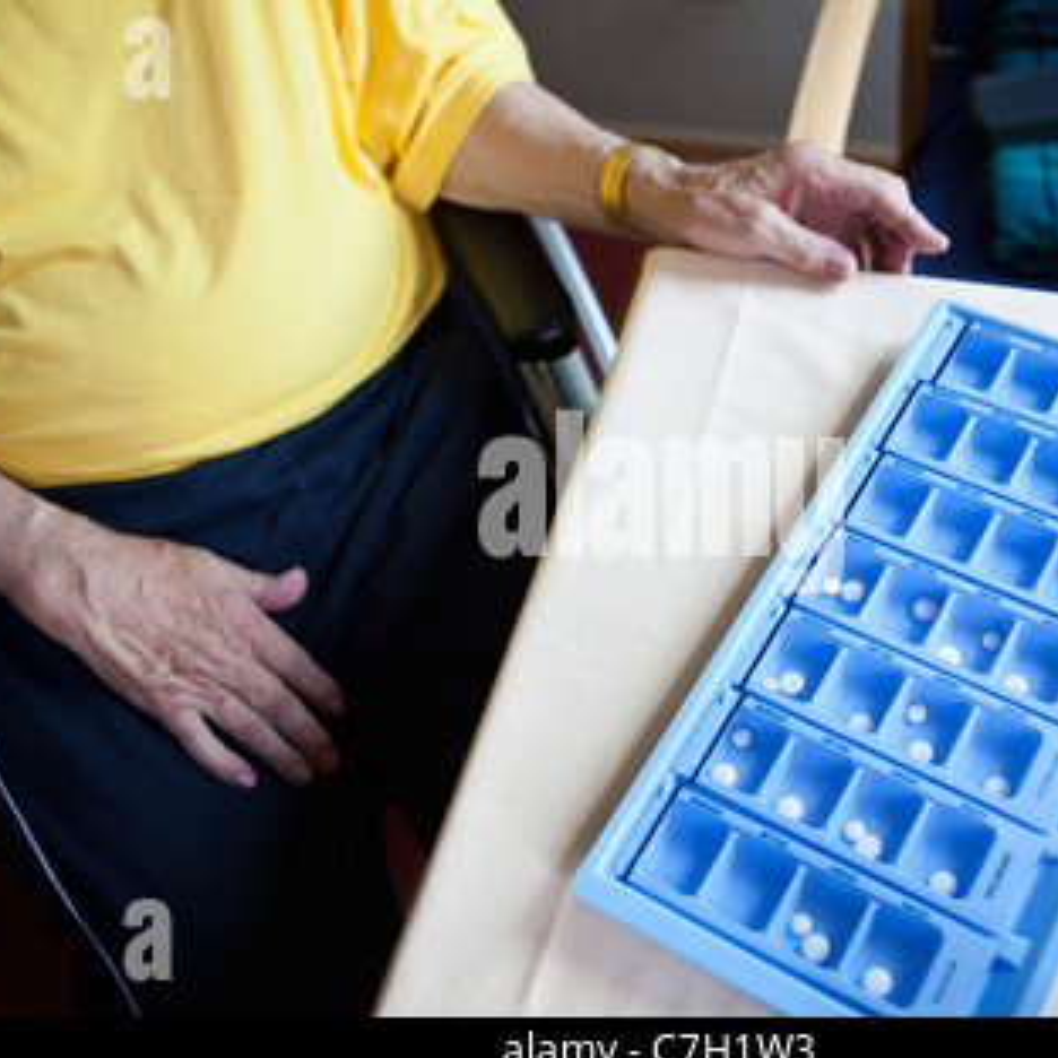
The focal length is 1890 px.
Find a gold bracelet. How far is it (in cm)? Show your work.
Position in the image: (618, 184)
Endpoints: (612, 225), (635, 144)
Apparent size = √((635 − 612)² + (225 − 144)²) = 84 px
Real size ≈ 4.6 cm
Depth = focal length × real size ÷ apparent size = 1890 × 4.6 ÷ 84 = 103.5 cm
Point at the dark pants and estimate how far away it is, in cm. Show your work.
Position in the image: (357, 622)
Endpoints: (100, 961), (486, 344)
Apparent size = √((486 − 100)² + (961 − 344)²) = 728 px
Real size ≈ 40.0 cm
Depth = focal length × real size ÷ apparent size = 1890 × 40.0 ÷ 728 = 103.8 cm
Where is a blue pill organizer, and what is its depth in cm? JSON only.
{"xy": [944, 686], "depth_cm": 79.3}
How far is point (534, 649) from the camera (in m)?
0.820
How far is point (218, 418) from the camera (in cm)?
102.7
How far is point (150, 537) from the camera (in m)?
1.027
